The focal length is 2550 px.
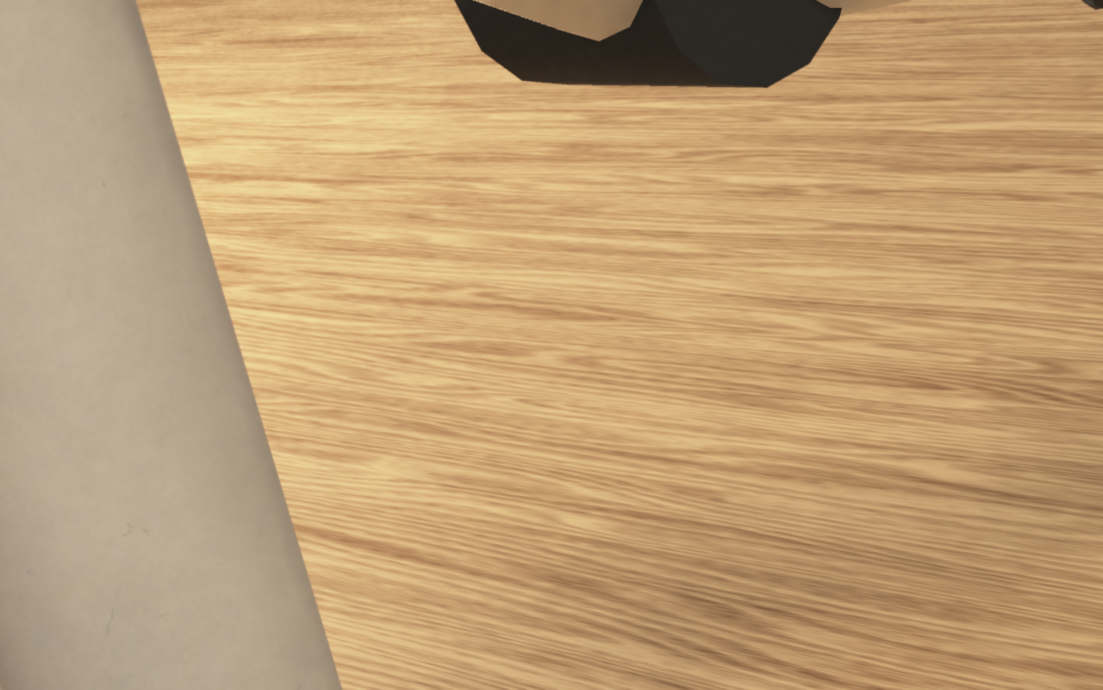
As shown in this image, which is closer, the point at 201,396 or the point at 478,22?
the point at 201,396

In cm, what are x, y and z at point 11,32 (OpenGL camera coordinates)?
(-8.2, 4.7, -38.8)

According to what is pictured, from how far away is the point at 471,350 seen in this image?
1.287 m

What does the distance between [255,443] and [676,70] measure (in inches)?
9.86

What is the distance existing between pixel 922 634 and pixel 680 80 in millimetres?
299

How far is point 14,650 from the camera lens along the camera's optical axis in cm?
42.3

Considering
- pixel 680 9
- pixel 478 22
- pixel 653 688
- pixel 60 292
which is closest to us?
pixel 60 292

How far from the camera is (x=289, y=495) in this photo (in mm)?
1174

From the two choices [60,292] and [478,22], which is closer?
[60,292]

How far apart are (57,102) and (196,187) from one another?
137.2cm

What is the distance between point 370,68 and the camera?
76.44 inches

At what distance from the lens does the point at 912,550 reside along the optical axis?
3.103 ft

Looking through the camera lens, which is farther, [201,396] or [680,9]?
[680,9]

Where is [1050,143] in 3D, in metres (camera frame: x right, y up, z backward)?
(0.260, 0.105, -1.330)

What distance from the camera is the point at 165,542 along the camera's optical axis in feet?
1.356

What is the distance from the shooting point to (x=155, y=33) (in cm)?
232.2

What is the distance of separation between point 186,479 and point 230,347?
0.026 meters

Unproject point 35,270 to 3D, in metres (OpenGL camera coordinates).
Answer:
(-0.080, 0.012, -0.397)

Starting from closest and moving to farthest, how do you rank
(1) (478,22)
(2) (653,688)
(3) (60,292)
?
(3) (60,292) → (1) (478,22) → (2) (653,688)

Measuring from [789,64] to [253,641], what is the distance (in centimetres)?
28.9

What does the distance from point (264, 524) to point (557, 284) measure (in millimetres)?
920

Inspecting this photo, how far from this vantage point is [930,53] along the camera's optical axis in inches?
60.95

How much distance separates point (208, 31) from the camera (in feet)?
7.410
